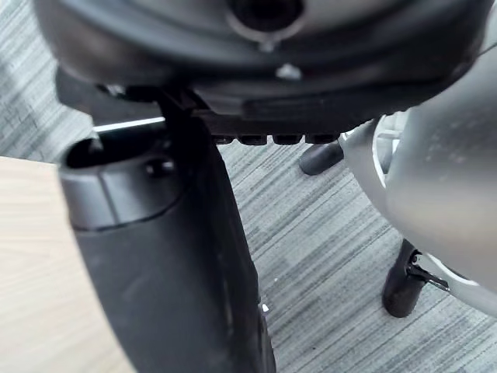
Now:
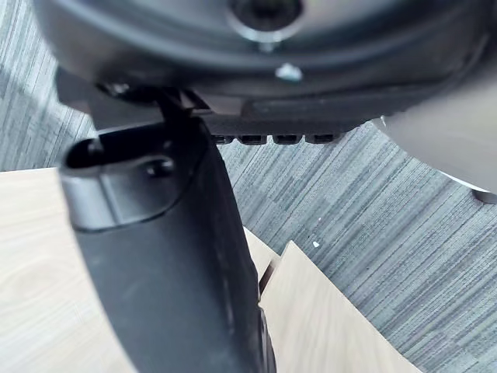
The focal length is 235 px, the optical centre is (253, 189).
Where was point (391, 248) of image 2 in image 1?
[343, 329]
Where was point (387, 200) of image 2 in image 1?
[348, 275]
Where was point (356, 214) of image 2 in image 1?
[314, 283]
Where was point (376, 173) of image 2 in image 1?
[342, 243]
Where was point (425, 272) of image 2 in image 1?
[371, 364]
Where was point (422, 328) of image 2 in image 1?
out of view
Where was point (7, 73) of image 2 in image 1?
out of view
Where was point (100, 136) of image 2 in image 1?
on the gripper
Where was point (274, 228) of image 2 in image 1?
hidden
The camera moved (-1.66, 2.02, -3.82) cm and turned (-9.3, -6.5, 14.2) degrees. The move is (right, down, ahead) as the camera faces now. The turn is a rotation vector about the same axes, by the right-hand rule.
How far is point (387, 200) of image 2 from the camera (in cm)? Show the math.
Match in image 1: (348, 275)
Lens distortion: small
With the camera's turn undone = (348, 275) rotated by (9.3, 6.5, -14.2) degrees = (390, 209)
Disparity in y = 209 − 200 = 9 px, too small to triangulate
Depth ≈ 59.2 cm
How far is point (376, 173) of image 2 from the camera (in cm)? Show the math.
Match in image 1: (342, 243)
Lens distortion: small
With the camera's turn undone = (342, 243) rotated by (9.3, 6.5, -14.2) degrees = (378, 179)
Disparity in y = 179 − 173 = 6 px, too small to triangulate
Depth ≈ 59.1 cm
